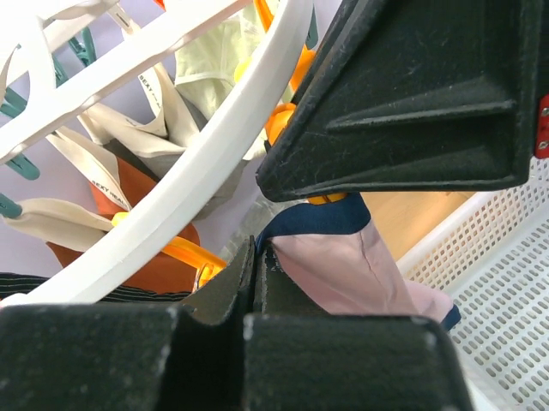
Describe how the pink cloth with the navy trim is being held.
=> It is hanging bunched up at the tip of the black gripper.
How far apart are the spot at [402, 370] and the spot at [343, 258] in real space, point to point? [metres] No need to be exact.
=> 0.11 meters
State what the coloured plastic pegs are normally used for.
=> Holding up laundry to dry
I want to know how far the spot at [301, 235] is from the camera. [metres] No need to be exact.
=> 0.14 meters
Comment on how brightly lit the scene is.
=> The scene is brightly and fairly evenly lit.
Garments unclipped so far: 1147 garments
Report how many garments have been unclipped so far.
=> 1147 garments
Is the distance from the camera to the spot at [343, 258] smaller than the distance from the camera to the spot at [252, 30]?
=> Yes
